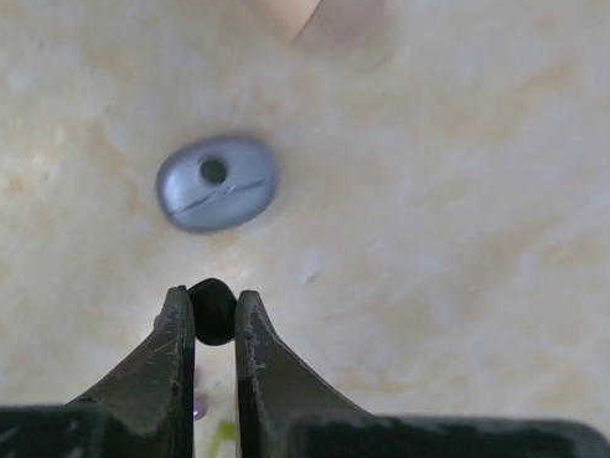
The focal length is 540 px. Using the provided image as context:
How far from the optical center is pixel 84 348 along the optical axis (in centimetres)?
29.0

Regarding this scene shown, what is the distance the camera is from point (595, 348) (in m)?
0.372

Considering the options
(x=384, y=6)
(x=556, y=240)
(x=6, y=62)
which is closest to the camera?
(x=6, y=62)

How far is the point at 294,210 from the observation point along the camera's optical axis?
306 mm

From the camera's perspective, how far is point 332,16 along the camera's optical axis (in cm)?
29.2

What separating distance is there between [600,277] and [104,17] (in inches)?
13.18

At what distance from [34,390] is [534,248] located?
0.310 m

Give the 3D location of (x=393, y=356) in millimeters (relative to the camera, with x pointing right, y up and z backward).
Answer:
(53, -78, -338)

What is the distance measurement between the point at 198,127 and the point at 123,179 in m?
0.050

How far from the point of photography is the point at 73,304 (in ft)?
0.934

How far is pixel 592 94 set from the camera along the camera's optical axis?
339 mm

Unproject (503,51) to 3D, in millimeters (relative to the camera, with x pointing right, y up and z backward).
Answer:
(112, 101, -320)

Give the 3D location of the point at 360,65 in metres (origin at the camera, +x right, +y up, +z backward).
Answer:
(0.029, 0.090, -0.301)

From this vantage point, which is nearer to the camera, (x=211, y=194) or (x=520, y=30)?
(x=211, y=194)

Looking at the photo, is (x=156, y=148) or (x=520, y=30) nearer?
(x=156, y=148)

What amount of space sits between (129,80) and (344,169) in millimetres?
127

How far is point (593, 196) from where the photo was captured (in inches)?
13.83

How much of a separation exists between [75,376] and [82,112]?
148mm

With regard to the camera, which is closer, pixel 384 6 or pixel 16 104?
pixel 16 104

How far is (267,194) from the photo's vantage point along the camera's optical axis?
275 mm

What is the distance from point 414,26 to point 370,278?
0.472 feet

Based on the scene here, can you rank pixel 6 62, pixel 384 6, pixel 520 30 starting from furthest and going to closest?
pixel 520 30 → pixel 384 6 → pixel 6 62

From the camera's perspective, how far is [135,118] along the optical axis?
0.905 ft
